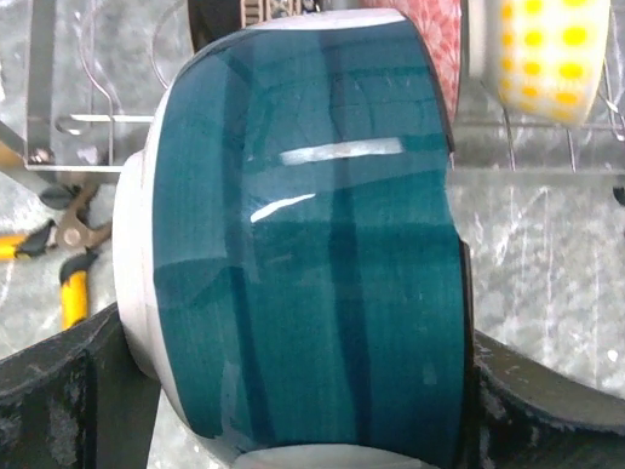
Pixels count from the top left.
the surface at (x=308, y=161) z-depth = 0.08 m
the surface at (x=382, y=343) observed depth = 0.08 m
the surface at (x=96, y=29) depth from viewpoint = 0.34 m
the surface at (x=374, y=430) depth estimate = 0.08 m
the surface at (x=551, y=56) distance to camera = 0.24 m
the surface at (x=374, y=430)–the surface at (x=466, y=226) distance = 0.28 m
the surface at (x=4, y=186) z distance from camera = 0.32 m
the surface at (x=96, y=29) to the surface at (x=382, y=343) dist = 0.34 m
